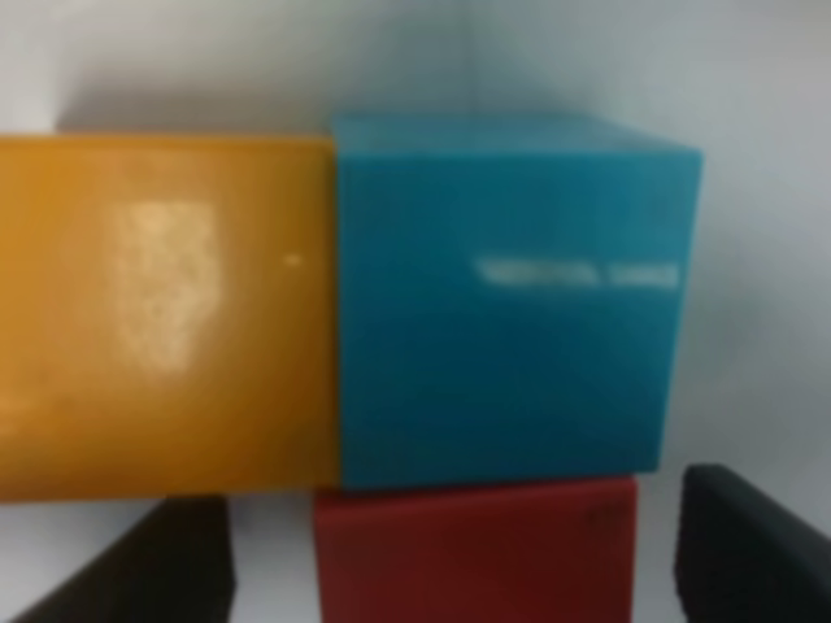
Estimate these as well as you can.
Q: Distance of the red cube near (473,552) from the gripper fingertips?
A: 0.7 in
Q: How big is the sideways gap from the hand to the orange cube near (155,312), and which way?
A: left: 1.3 in
